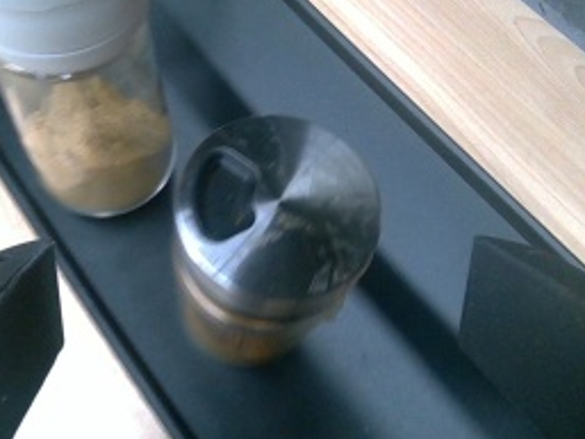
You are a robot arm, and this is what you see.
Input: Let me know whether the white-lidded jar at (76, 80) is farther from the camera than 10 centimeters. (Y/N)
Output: Y
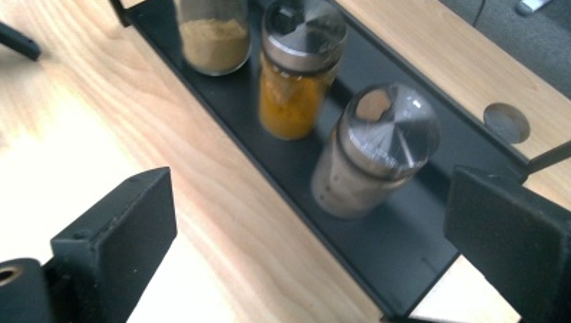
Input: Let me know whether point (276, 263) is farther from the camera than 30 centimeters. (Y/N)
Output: N
